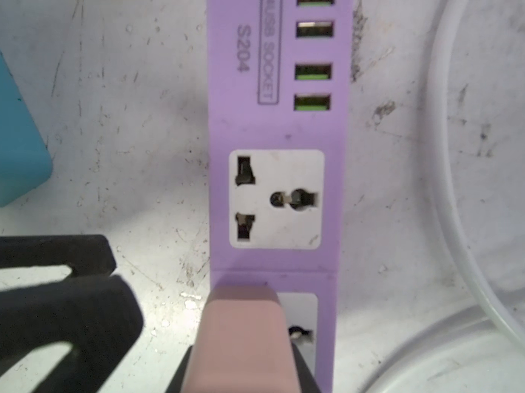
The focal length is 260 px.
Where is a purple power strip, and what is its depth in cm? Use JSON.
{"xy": [257, 50], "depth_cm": 8.7}
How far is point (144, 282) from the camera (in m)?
0.139
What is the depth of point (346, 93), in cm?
8.6
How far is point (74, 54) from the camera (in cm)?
12.8
